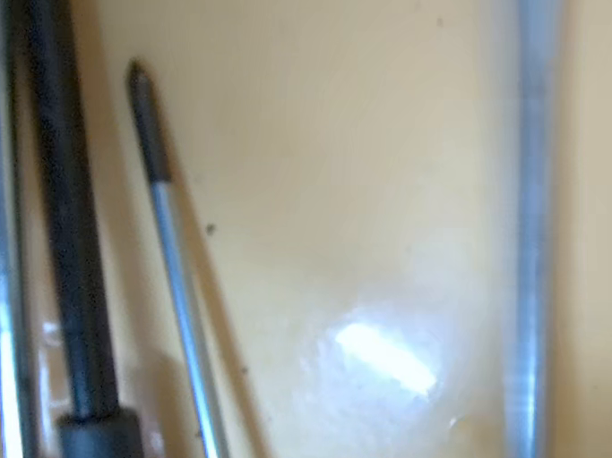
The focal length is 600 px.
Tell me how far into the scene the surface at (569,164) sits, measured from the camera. About 7.6 cm
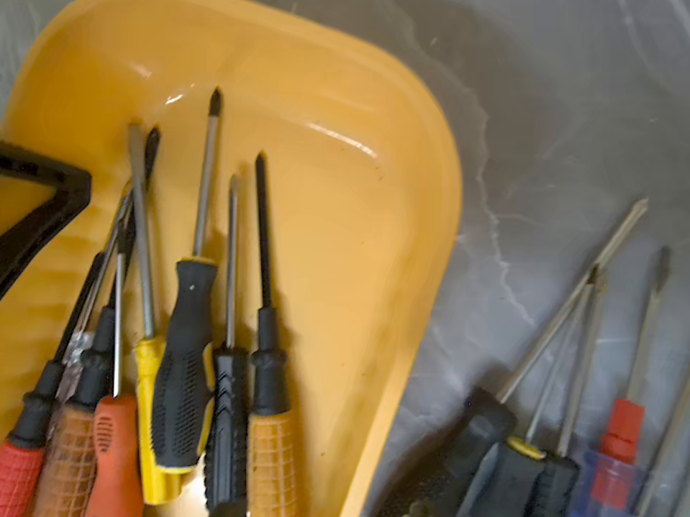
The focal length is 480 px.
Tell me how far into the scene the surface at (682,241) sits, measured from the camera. About 21.0 cm
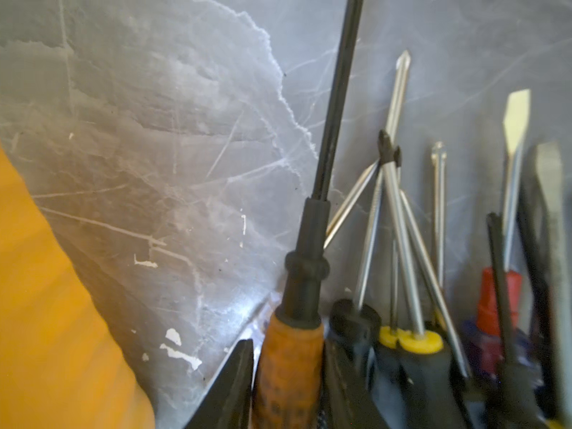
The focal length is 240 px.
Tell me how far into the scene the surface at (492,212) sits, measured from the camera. About 9.7 cm
